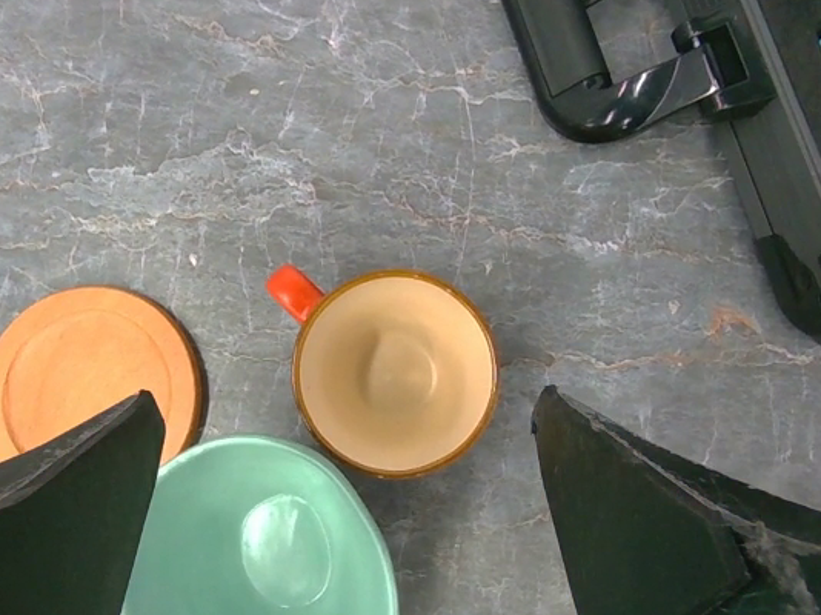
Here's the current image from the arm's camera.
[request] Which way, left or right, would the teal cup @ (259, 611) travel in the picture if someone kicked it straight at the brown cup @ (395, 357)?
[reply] Right
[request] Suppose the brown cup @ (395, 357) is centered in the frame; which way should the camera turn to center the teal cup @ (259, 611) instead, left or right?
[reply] Left
